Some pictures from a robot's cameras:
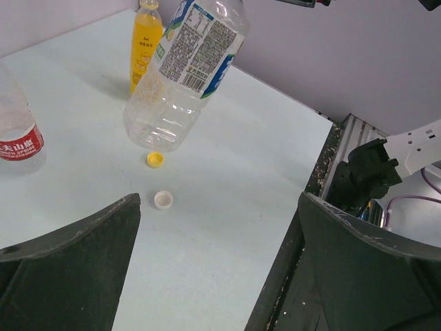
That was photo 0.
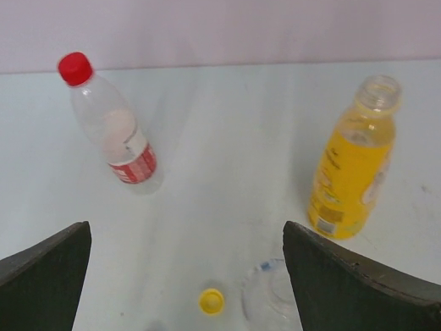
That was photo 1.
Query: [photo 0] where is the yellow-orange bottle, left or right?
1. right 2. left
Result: 2
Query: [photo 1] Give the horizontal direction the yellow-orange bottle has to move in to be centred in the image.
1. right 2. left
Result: 2
